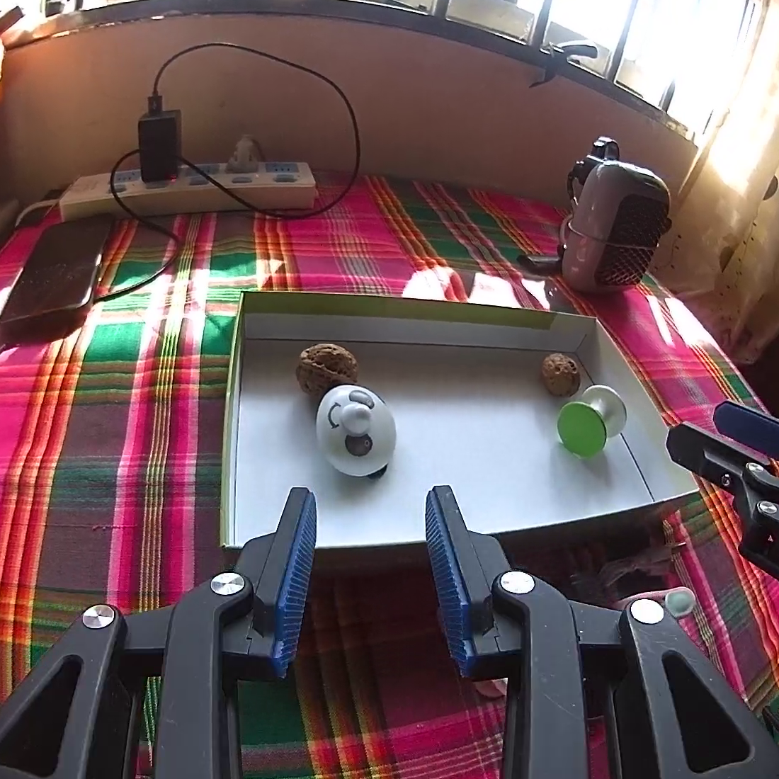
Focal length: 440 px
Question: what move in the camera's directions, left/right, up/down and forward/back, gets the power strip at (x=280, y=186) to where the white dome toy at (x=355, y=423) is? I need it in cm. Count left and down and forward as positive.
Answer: (-7.6, 20.4, -17.5)

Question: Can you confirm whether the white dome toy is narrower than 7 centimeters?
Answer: yes

